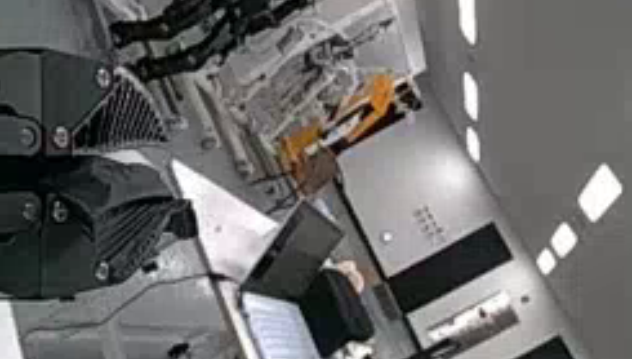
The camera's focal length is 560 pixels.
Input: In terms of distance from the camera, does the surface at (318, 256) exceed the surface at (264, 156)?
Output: Nope
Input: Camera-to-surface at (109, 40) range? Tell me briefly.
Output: Looks like 10.7 feet.
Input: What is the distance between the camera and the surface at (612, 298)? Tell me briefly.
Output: It's roughly 20.6 feet from the lens.
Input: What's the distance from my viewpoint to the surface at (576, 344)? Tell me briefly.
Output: The camera is 28.4 feet from the surface at (576, 344).
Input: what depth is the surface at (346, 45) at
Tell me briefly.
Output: The depth is 14.4 feet.
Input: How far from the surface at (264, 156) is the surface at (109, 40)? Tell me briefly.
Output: It comes to 8.4 feet.
